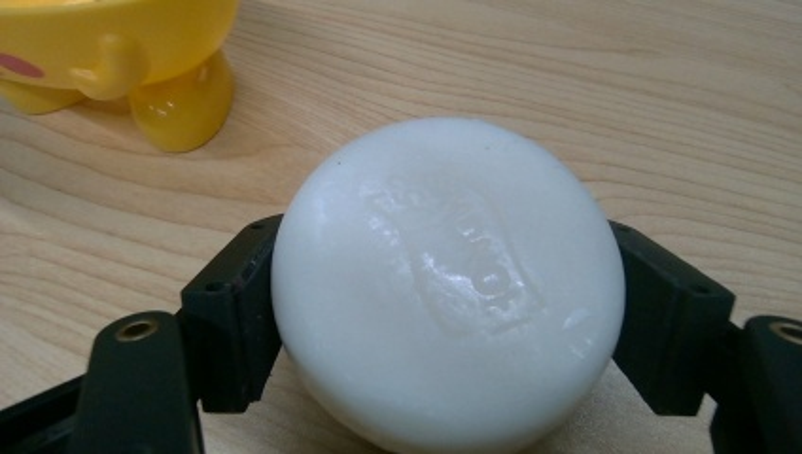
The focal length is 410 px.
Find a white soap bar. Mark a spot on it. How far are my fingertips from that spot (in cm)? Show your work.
Where the fingertips would meet: at (432, 250), depth ≈ 11.2 cm
White soap bar: at (449, 275), depth ≈ 6.1 cm
Forward = object depth - fingertip depth = 6.1 - 11.2 = -5.1 cm
Right of the fingertips ≈ -0.2 cm
Down from the fingertips ≈ 0.1 cm
Total distance = √(forward² + right² + down²) = √((-5.1)² + (-0.2)² + 0.1²) = 5.1 cm
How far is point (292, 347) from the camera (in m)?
0.07
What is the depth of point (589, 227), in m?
0.07
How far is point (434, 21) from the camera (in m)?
0.17
